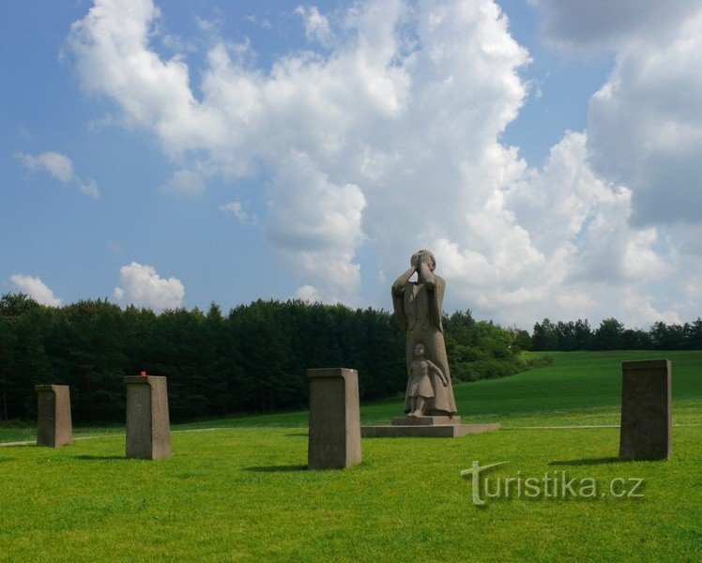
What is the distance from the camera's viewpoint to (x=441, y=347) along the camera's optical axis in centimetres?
2000

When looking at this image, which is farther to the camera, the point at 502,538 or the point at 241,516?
the point at 241,516

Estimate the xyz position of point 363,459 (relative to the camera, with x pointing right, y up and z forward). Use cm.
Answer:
(21, -291, 1202)

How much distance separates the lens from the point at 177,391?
59750mm

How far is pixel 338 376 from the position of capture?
11.1 m

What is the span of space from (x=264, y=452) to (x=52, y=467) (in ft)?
12.4

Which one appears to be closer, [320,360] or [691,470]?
[691,470]

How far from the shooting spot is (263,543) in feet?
21.7

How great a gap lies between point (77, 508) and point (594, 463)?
6.86 meters

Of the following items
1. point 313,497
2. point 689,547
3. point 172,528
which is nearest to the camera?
point 689,547

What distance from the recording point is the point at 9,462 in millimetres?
13562

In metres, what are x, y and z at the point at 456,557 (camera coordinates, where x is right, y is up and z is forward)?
(0.87, -2.27, 6.03)

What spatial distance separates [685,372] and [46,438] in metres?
65.2

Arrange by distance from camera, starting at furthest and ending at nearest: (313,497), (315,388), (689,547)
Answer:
(315,388) > (313,497) > (689,547)

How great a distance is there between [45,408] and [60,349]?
4193cm

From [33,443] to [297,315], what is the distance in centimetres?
5793

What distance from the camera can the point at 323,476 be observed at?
10.2 metres

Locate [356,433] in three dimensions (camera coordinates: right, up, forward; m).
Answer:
(0.08, -2.33, 11.31)

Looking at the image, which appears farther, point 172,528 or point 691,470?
point 691,470

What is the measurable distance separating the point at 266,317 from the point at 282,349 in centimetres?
909

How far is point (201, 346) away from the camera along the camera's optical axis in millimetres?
62906

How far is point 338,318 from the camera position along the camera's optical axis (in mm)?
78125

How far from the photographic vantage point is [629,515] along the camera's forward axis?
7020 mm
